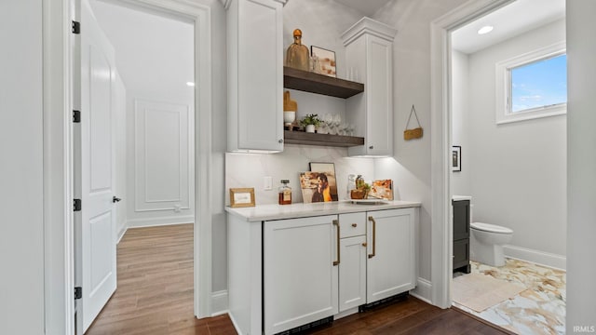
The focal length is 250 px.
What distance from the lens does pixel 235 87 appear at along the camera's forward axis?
190 cm

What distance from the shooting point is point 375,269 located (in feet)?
6.78

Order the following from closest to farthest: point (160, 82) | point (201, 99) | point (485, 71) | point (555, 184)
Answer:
point (201, 99) → point (555, 184) → point (485, 71) → point (160, 82)

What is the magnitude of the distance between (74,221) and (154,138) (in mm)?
4160

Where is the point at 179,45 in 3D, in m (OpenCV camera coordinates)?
(-1.60, -1.65, 3.38)

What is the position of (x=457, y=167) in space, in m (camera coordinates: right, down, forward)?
(2.30, -0.01, 3.61)

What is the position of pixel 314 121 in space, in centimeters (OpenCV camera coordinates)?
(15, -43, 234)

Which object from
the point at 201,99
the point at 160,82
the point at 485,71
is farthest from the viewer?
the point at 160,82

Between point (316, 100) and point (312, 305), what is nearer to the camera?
point (312, 305)

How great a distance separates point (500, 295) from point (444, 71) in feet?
6.78

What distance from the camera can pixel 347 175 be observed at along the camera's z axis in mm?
2660

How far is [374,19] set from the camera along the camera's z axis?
9.31 ft

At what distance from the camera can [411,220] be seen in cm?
228

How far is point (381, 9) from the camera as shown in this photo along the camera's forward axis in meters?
2.73

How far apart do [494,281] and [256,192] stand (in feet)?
8.48

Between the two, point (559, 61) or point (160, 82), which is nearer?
point (559, 61)

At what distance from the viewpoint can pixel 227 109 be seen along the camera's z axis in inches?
81.2

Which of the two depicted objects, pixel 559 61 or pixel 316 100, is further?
pixel 559 61

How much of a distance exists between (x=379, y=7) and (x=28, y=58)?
3140 millimetres

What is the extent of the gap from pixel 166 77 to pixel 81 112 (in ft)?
10.7

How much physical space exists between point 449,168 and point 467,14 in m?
1.22

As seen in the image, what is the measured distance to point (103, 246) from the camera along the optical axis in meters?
2.04

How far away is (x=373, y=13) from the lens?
284 cm
